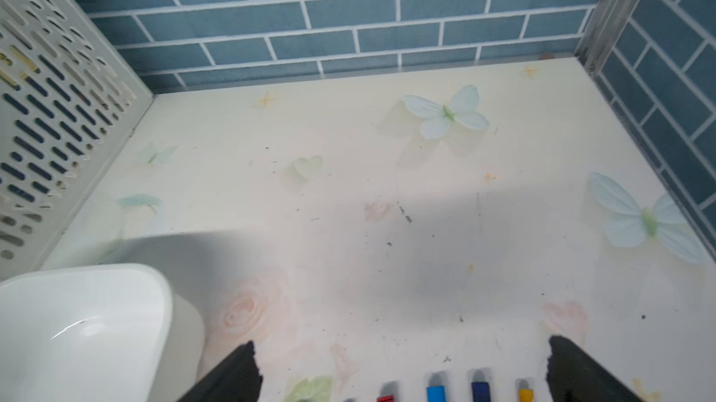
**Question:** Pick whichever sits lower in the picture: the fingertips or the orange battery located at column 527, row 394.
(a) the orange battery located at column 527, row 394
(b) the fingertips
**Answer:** (a) the orange battery located at column 527, row 394

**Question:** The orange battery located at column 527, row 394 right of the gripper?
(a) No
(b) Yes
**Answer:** (b) Yes

